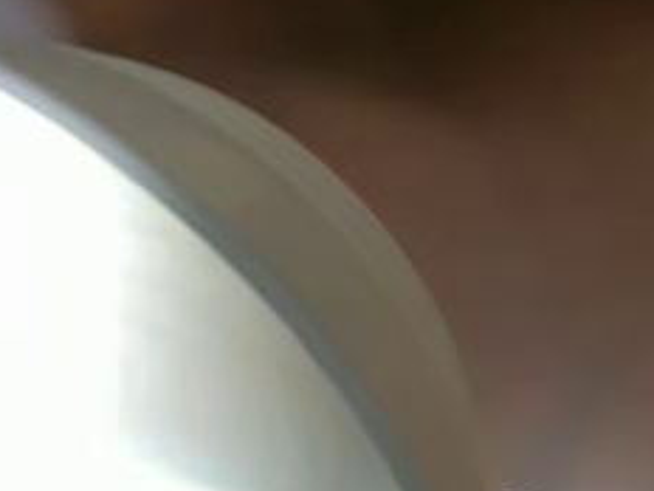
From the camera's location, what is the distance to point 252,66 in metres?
0.32

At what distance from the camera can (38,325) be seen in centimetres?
14.2

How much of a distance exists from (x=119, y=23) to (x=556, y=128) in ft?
0.53

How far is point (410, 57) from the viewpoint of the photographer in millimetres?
300

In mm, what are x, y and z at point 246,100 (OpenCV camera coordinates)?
(-26, -50, 322)

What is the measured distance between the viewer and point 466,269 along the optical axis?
0.29m

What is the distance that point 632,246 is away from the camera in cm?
27.4

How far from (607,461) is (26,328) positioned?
0.645 ft

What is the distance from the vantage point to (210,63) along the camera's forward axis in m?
0.33

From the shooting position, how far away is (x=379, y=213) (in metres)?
0.30

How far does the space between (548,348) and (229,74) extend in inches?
5.64

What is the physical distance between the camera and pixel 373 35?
304 mm

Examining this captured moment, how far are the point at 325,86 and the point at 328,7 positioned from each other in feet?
0.09

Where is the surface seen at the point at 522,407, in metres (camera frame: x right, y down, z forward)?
(0.063, 0.052, 0.287)

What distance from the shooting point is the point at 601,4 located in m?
0.28

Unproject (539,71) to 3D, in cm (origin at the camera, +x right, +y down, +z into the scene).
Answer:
(6.8, -5.5, 28.4)

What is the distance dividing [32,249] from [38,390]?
2.2 centimetres
